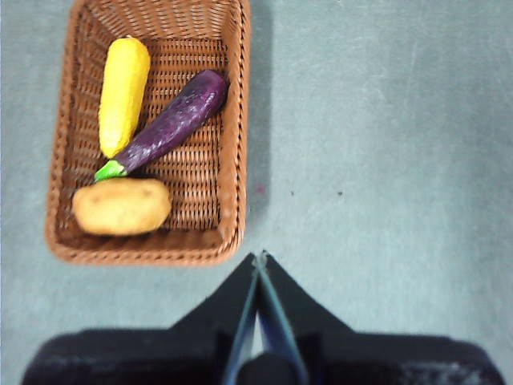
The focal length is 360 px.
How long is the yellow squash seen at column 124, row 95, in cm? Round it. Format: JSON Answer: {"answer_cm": 13}
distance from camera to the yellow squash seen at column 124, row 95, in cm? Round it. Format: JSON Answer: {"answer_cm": 38}
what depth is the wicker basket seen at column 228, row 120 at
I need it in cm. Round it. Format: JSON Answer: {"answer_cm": 38}
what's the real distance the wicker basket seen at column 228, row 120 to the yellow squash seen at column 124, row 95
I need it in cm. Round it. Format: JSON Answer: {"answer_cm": 11}
